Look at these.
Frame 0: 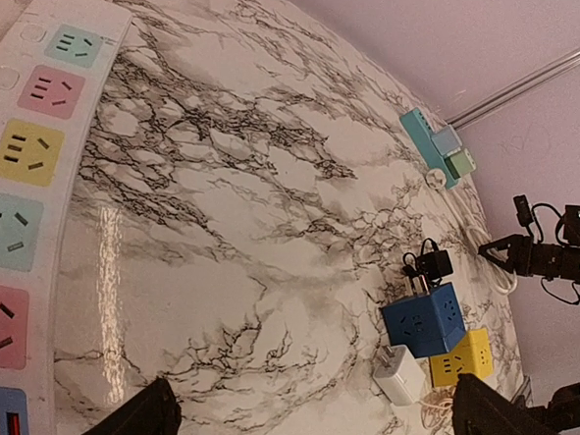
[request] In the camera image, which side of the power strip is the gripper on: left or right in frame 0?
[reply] right
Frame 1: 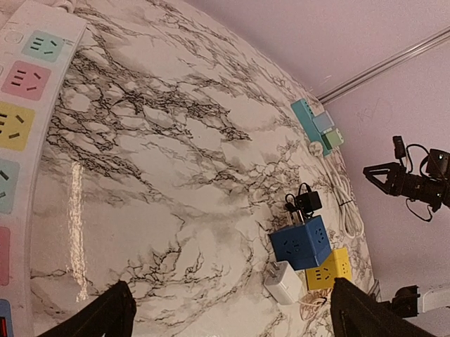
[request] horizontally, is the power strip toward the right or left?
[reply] left
